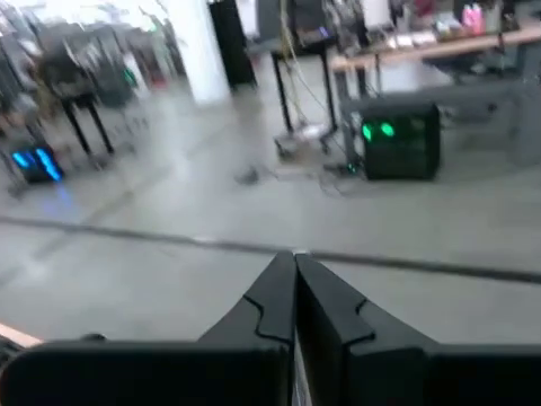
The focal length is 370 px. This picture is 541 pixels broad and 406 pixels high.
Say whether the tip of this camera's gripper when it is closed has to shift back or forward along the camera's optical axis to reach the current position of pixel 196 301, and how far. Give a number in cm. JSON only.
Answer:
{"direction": "forward", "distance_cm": 181.3}

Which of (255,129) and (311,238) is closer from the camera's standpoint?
(311,238)

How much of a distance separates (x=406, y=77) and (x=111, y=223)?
2735 mm

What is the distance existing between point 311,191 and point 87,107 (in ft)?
10.592

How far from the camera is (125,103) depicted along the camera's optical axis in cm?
554.2

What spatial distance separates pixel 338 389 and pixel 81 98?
16.449 ft

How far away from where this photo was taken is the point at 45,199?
384.3cm

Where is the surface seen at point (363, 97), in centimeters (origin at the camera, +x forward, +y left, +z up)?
(271.2, -68.0, 77.2)

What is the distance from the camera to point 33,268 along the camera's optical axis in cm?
259.8

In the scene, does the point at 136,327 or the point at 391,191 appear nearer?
the point at 136,327

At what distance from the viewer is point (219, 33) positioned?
18.398 ft

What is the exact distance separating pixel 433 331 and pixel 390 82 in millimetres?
2206

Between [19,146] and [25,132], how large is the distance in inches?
16.75

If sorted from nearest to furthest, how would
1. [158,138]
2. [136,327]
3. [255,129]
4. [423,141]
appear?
[136,327] → [423,141] → [255,129] → [158,138]

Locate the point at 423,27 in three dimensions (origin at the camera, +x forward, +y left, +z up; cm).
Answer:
(271.5, -111.9, 128.5)

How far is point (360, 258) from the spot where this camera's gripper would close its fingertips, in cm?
193.0

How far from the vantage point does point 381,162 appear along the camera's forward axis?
2.670 meters

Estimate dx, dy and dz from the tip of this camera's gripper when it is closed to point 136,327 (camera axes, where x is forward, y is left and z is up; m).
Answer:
(1.728, 0.684, -0.611)

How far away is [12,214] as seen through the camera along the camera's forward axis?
3646 millimetres

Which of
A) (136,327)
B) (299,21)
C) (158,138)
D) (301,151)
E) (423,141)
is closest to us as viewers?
(136,327)

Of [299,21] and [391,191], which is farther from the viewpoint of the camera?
[299,21]

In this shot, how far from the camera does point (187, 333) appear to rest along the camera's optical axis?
1735 millimetres

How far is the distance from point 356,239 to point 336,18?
177.5cm

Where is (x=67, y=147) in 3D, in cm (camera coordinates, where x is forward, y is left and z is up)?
(497.6, 279.9, 76.7)

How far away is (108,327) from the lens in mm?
1882

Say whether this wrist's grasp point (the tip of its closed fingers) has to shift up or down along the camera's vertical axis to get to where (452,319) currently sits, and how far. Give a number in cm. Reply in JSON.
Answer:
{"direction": "down", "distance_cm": 45.5}

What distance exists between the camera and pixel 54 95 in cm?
407.9
